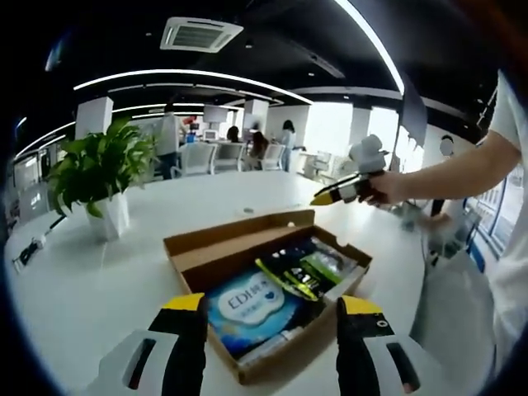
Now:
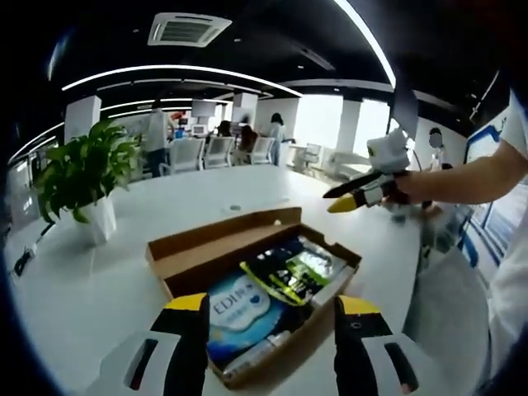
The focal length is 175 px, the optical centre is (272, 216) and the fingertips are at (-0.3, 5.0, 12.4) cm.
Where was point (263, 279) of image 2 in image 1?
[278, 275]
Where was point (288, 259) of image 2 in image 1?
[302, 258]
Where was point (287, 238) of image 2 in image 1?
[301, 238]
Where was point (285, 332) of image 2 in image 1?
[297, 327]
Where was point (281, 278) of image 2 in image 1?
[295, 275]
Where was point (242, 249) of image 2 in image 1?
[259, 247]
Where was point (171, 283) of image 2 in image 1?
[188, 276]
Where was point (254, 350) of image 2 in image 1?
[267, 344]
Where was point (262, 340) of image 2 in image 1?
[276, 334]
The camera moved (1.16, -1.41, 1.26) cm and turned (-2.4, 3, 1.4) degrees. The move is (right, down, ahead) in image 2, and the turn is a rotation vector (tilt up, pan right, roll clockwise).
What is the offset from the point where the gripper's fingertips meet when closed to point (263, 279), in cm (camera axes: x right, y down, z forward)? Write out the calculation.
In image 1: (278, 275)
Lens distortion: small
Corrected for the turn = (278, 275) rotated by (2.4, -3, -1.4) degrees = (270, 267)
Shift in y = 267 − 279 = -12 px
Pixels from centre = 267 − 216 = 51 px
Depth = (focal length × move down − pixels from centre × move ahead) / shift = (175 × (-1.41) − 51 × 1.26) / (-12) = (-246.75 − 64.26) / (-12) = -311.01 / (-12) = 25.9 cm
Right of the camera ≈ -1.4 cm
Down from the camera ≈ 9.7 cm
Offset = (right, down, depth) − fingertips = (-1.4, 9.7, 25.9) − (-0.3, 5.0, 12.4) = (-1.1, 4.7, 13.5) cm
Between the fingers? no
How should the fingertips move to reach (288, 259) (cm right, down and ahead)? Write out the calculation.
In image 1: (302, 258)
Lens distortion: small
Corrected for the turn = (302, 258) rotated by (2.4, -3, -1.4) degrees = (293, 249)
Shift in y = 249 − 259 = -10 px
Pixels from centre = 249 − 216 = 33 px
Depth = (focal length × move down − pixels from centre × move ahead) / shift = (175 × (-1.41) − 33 × 1.26) / (-10) = (-246.75 − 41.58) / (-10) = -288.33 / (-10) = 28.8 cm
Right of the camera ≈ 2.7 cm
Down from the camera ≈ 7.3 cm
Offset = (right, down, depth) − fingertips = (2.7, 7.3, 28.8) − (-0.3, 5.0, 12.4) = (3.0, 2.3, 16.4) cm
Between the fingers? no
